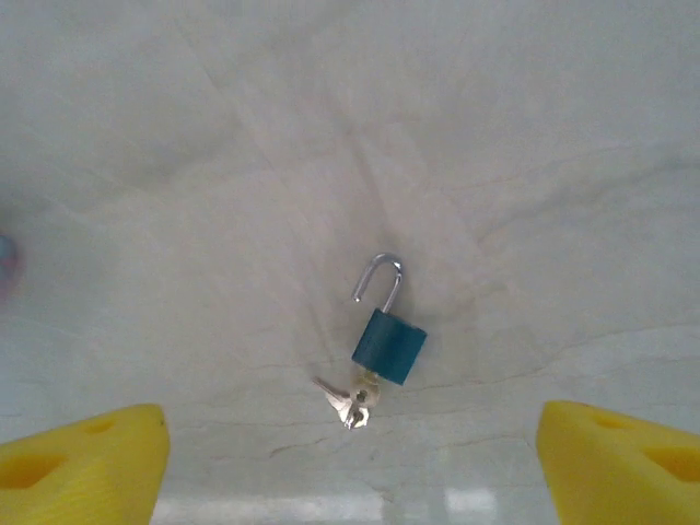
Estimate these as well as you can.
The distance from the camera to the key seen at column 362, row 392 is 19.0 centimetres.
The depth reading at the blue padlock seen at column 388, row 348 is 17.8 centimetres.
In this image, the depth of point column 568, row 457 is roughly 8.2 centimetres.
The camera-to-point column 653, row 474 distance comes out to 6.4 centimetres.
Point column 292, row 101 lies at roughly 19.2 centimetres from the camera.
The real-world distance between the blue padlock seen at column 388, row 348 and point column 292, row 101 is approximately 11.6 centimetres.
